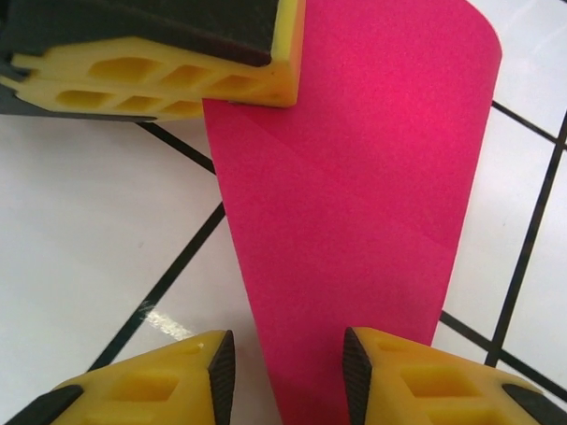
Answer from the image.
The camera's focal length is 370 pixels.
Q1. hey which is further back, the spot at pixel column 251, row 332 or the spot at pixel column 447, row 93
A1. spot at pixel column 447, row 93

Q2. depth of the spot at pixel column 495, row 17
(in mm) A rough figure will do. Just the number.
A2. 187

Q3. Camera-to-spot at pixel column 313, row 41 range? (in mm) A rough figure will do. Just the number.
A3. 125

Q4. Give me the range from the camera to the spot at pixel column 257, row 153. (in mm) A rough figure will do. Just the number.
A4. 109

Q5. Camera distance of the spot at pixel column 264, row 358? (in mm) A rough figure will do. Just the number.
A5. 103

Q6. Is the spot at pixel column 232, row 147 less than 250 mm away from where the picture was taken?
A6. Yep

